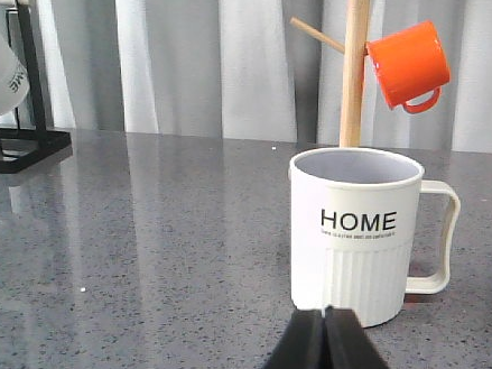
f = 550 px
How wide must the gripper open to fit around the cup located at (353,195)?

10.3 centimetres

